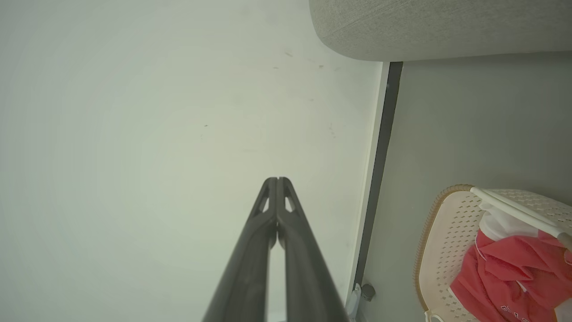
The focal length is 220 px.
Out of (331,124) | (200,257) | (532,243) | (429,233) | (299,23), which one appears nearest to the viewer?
(532,243)

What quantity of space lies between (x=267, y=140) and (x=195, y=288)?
685 millimetres

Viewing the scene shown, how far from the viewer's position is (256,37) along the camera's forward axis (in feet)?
1.782

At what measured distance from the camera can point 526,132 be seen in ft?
1.160

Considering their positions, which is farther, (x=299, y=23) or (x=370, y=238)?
(x=370, y=238)

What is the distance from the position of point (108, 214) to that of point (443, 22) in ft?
3.025

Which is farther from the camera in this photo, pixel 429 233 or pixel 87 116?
pixel 87 116

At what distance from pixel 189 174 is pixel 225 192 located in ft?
0.408

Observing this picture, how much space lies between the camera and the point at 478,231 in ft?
1.295

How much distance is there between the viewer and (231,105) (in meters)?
0.607

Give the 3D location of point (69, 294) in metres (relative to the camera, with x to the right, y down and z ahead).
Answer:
(-0.878, 0.472, 0.830)

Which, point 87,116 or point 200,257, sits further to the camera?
point 200,257

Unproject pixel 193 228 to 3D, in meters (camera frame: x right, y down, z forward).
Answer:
(-0.327, 0.179, 0.763)

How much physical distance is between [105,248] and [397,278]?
102.5cm

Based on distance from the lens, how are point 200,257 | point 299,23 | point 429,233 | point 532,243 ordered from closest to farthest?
point 532,243
point 429,233
point 299,23
point 200,257

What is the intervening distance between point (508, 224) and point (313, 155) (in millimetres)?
480

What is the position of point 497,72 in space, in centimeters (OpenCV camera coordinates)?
(38.9, -19.5, 39.0)

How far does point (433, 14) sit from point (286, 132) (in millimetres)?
494

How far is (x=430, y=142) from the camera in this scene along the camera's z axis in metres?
0.565

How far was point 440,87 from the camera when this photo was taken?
0.518m

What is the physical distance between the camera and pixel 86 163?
0.615m

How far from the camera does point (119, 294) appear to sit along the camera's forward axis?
865 mm

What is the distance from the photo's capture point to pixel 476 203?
381 millimetres
